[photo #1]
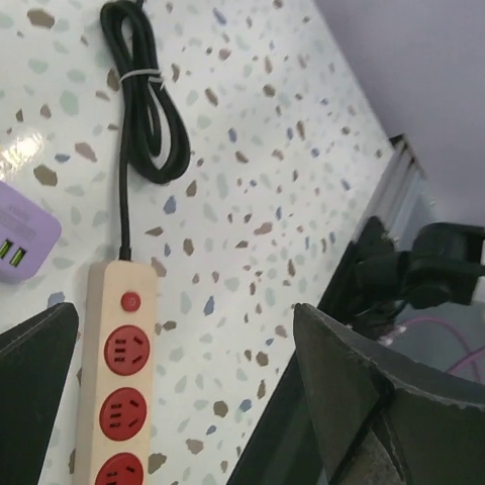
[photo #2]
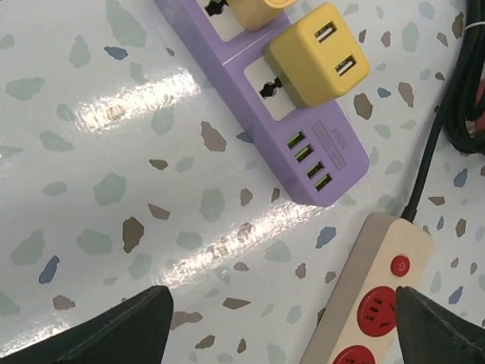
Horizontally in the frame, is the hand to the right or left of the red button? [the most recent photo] left
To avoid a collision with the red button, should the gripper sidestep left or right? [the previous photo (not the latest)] right
